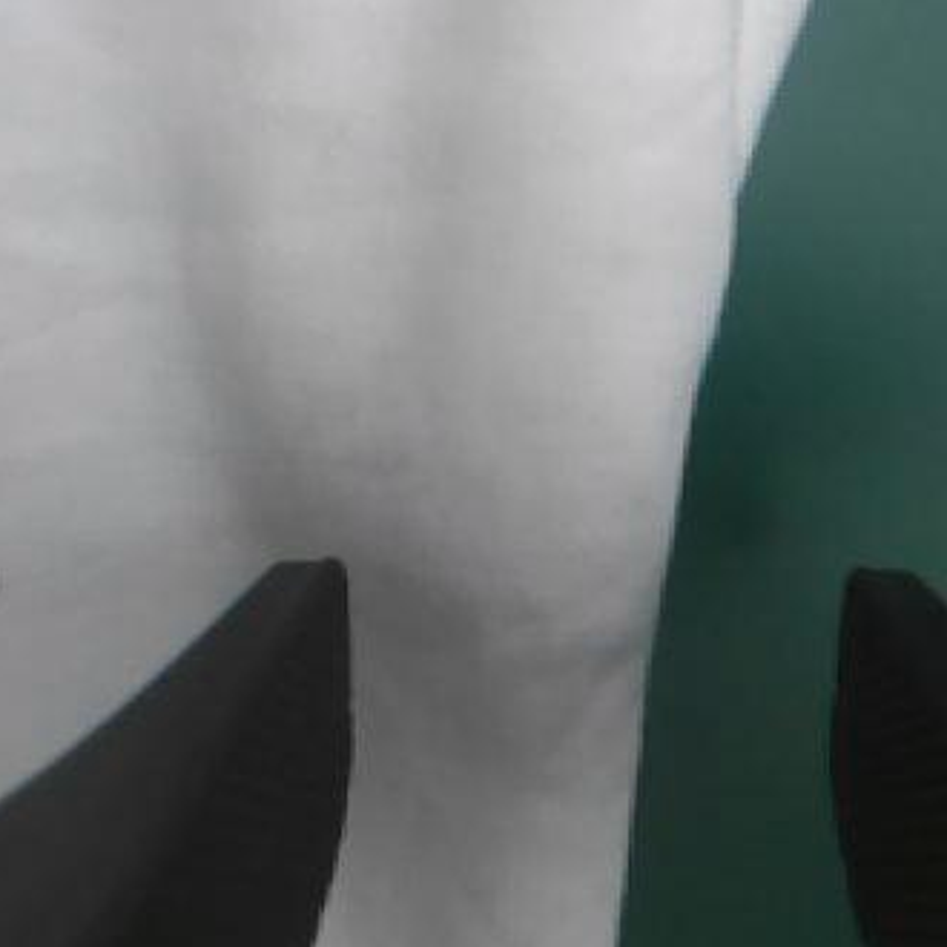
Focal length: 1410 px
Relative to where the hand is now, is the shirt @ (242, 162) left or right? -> Measured against the claw, the shirt @ (242, 162) lies left.
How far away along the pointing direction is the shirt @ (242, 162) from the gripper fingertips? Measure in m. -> To be level with the shirt @ (242, 162), the gripper must still advance 0.016 meters.
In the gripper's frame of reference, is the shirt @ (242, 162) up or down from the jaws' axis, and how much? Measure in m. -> For the arm to point straight at the shirt @ (242, 162), its up/down shift in the gripper's own frame is 0.041 meters up.
